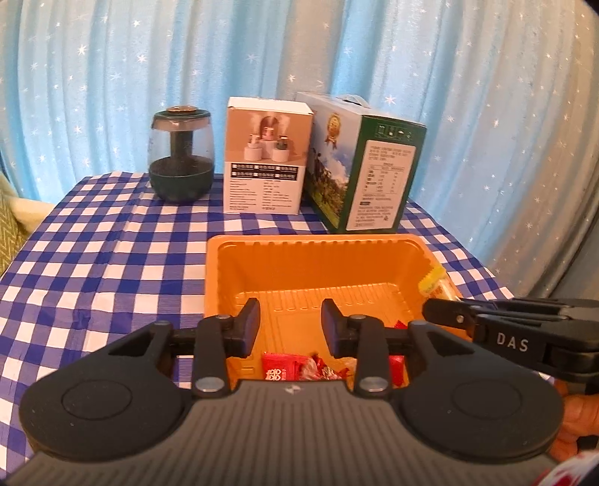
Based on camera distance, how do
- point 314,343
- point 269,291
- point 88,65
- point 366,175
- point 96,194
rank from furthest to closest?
point 88,65, point 96,194, point 366,175, point 269,291, point 314,343

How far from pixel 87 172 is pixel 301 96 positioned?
0.750 meters

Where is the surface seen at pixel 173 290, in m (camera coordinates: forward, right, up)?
(0.312, -0.143, -0.065)

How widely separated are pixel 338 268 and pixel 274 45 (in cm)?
61.9

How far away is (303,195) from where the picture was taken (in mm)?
559

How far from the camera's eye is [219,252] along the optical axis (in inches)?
11.44

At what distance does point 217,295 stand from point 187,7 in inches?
28.25

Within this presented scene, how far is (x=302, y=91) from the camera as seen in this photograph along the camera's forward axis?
56.4 centimetres

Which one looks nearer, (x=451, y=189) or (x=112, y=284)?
(x=112, y=284)

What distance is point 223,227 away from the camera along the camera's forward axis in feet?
1.443

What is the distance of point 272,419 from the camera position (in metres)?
0.049

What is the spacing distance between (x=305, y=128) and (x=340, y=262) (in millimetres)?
220

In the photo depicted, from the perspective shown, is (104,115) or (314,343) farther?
(104,115)

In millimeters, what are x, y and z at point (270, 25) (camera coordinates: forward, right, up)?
(583, -57, 559)

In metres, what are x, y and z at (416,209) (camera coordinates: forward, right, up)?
(0.591, 0.285, 0.062)

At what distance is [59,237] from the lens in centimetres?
34.3

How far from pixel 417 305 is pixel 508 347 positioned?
232mm

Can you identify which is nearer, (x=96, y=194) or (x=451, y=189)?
(x=96, y=194)

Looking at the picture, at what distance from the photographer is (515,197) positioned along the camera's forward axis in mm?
784

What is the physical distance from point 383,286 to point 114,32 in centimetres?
91.3

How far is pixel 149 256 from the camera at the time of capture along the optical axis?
1.156 feet

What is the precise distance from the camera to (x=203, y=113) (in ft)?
1.428

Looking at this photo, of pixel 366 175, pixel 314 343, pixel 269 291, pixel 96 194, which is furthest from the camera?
pixel 96 194
